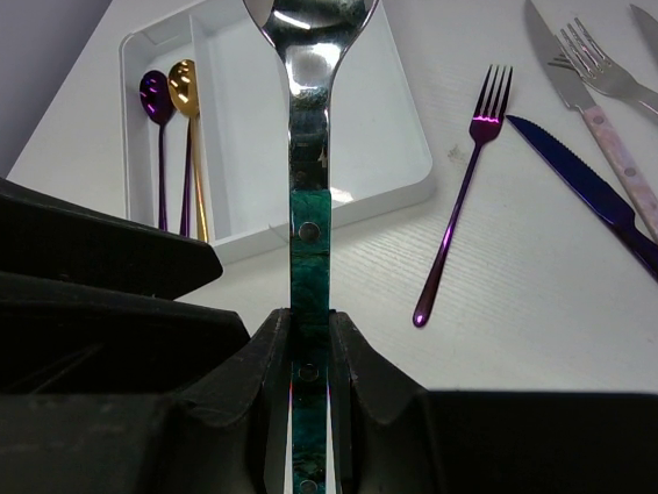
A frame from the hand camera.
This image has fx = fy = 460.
[request] Is the separation between the spot at [639, 236] and the camera under 16 inches? Write 1 for yes and 0 for no.
[reply] 1
[request] How far off is the purple spoon located at [155, 95] from whoever took this picture (inches)? Round it.
[reply] 18
[request] Tell me if the spot at [387, 144] is beyond 8 inches from the camera. Write 1 for yes and 0 for no.
[reply] 1
[request] Which is more close to camera, the spot at [263, 94] or the spot at [546, 348]?
[reply] spot at [546, 348]
